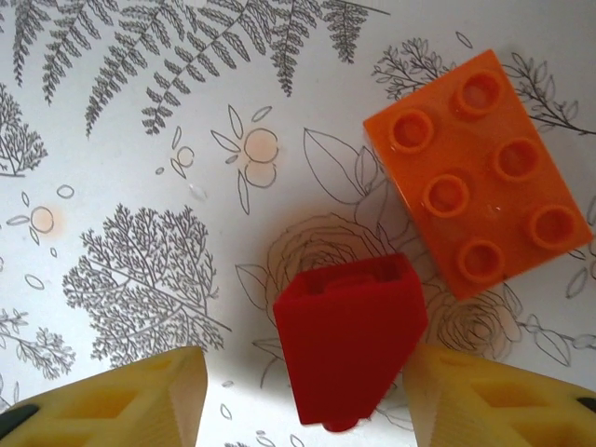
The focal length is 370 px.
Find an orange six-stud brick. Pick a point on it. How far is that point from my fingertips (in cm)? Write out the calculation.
Where the fingertips would meet: pixel (305, 361), depth ≈ 9.3 cm
Orange six-stud brick: pixel (480, 171), depth ≈ 7.9 cm
Ahead = object depth - fingertip depth = 7.9 - 9.3 = -1.4 cm
Right of the fingertips ≈ 3.8 cm
Down from the fingertips ≈ -4.7 cm
Straight-line distance = √(ahead² + right² + down²) = √((-1.4)² + 3.8² + (-4.7)²) = 6.2 cm
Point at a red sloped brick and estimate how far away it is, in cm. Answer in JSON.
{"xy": [349, 340], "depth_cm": 7.5}
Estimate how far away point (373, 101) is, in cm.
10.1
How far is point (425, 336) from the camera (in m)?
0.105
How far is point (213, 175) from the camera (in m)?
0.112
